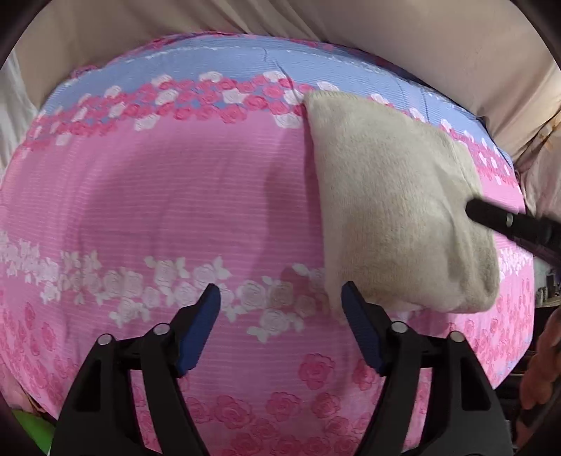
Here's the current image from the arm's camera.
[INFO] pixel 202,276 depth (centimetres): 18.5
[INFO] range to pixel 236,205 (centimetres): 21.7
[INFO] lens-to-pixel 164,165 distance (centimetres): 21.5
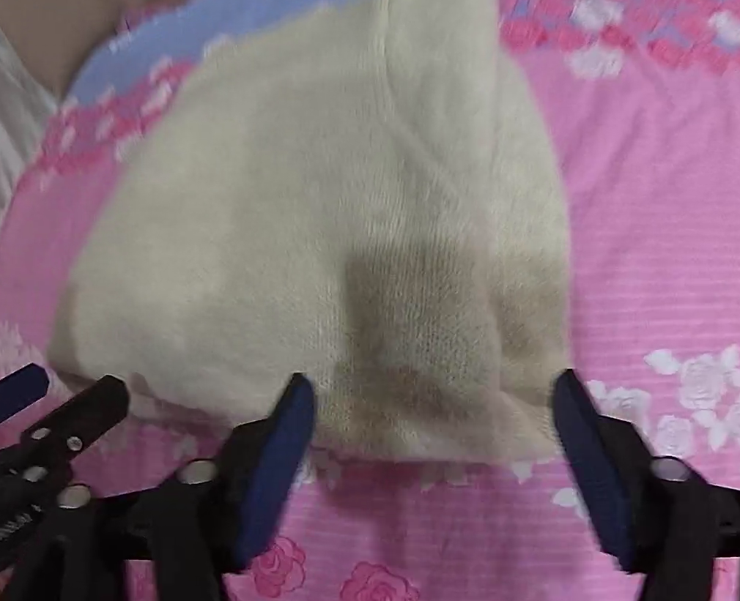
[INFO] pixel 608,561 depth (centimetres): 14.2
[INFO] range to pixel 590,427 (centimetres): 8.2
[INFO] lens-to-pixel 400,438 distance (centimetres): 15.5
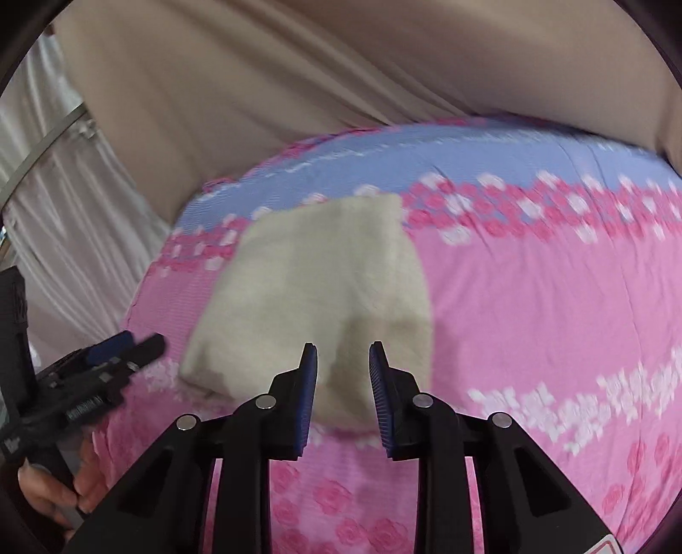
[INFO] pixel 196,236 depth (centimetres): 46.0
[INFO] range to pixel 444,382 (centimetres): 20.4
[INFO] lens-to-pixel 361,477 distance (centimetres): 17.8
